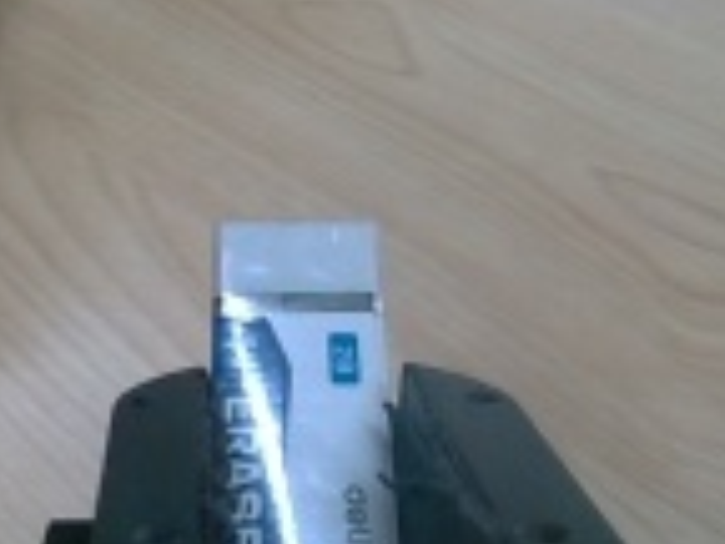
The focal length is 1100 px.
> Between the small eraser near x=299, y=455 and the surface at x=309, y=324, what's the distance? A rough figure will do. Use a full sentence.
Measured in 3D, the distance from the small eraser near x=299, y=455 to the surface at x=309, y=324 is 12 mm.
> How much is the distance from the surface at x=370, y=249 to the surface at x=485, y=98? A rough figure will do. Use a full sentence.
Measured point to point, the surface at x=370, y=249 and the surface at x=485, y=98 are 111 mm apart.
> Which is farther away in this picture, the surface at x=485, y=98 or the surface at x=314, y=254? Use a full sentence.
From the camera's viewpoint, the farther of the surface at x=485, y=98 and the surface at x=314, y=254 is the surface at x=485, y=98.
